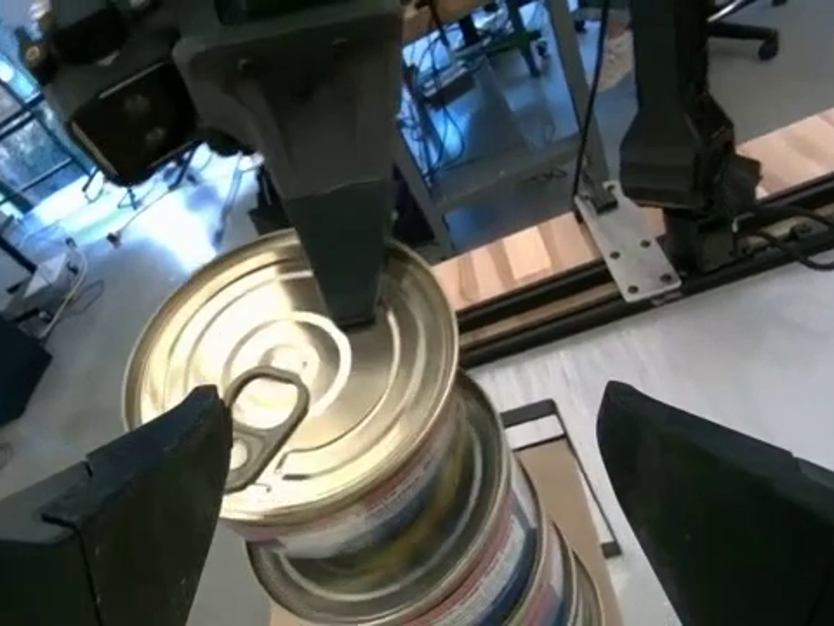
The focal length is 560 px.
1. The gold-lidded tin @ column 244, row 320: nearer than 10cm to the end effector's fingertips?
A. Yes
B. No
A.
